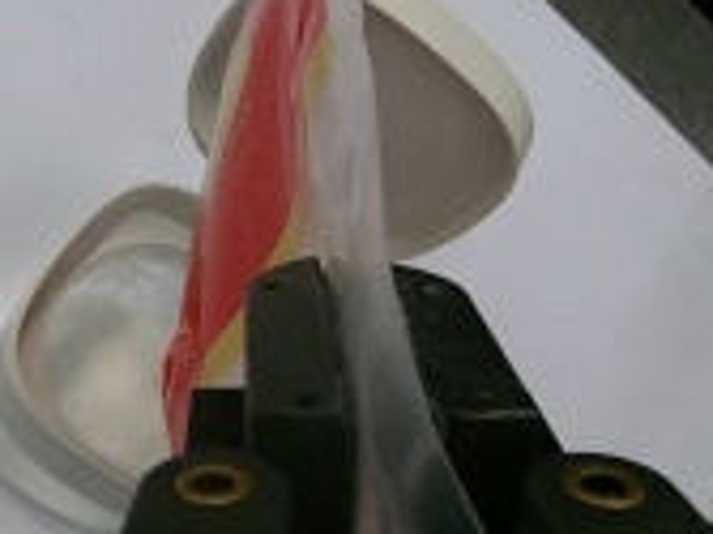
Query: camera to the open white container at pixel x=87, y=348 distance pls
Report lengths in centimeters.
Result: 31.6 cm
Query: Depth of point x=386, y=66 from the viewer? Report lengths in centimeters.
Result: 19.5 cm
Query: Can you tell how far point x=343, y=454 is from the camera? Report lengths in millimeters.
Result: 85 mm
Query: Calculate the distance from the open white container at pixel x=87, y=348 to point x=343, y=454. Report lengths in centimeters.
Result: 25.0 cm
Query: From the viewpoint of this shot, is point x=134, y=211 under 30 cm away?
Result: yes
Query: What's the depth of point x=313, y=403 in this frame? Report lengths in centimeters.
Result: 8.6 cm
